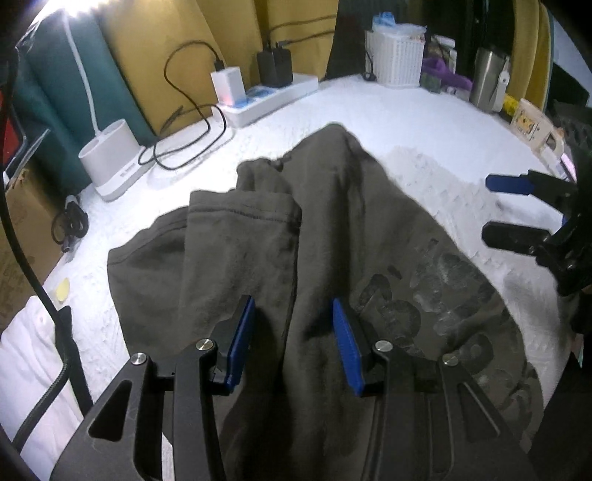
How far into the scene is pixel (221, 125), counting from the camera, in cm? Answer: About 29.5 cm
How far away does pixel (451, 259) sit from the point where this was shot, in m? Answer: About 0.128 m
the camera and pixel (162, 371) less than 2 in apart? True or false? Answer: False
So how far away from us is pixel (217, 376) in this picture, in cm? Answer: About 6.4 cm
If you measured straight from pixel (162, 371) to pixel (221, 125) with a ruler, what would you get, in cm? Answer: About 32.8 cm
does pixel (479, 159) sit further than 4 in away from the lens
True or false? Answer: True
